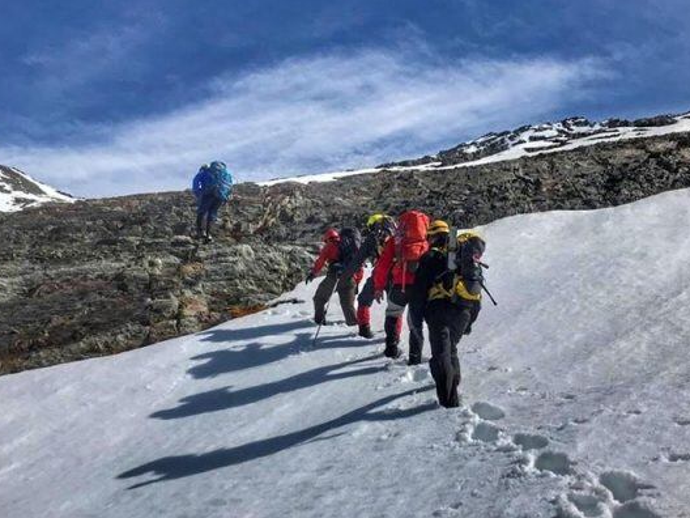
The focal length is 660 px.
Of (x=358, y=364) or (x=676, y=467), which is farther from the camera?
(x=358, y=364)

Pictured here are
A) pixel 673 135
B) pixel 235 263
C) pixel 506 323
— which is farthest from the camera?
pixel 673 135

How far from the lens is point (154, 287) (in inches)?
702

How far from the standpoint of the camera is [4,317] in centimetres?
1681

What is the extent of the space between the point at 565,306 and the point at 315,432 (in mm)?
5620

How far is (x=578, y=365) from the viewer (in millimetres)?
8469

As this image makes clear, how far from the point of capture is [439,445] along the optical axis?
662cm

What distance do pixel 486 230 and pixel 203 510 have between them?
13220 millimetres

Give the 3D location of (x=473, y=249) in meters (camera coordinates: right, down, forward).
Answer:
(1.59, -0.12, 8.03)

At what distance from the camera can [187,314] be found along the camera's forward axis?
15.9 m

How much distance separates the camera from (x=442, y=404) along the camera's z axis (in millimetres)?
7825

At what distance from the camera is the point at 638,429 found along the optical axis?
19.3ft

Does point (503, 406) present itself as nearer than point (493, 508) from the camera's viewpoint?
No

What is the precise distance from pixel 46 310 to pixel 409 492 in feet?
45.9

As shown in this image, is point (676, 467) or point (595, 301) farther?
point (595, 301)

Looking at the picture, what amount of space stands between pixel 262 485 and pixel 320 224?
18.0 meters

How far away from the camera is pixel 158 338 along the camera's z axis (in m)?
14.8

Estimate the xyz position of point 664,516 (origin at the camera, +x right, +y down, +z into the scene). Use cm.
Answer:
(212, 170, 426)

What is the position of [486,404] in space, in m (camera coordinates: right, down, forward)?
(1.65, 1.70, 7.56)

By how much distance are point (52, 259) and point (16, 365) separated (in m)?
8.24

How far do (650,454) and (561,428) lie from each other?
3.64ft

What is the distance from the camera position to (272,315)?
14887 mm

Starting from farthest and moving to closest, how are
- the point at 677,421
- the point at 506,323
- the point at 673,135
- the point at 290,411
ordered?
the point at 673,135 > the point at 506,323 > the point at 290,411 > the point at 677,421
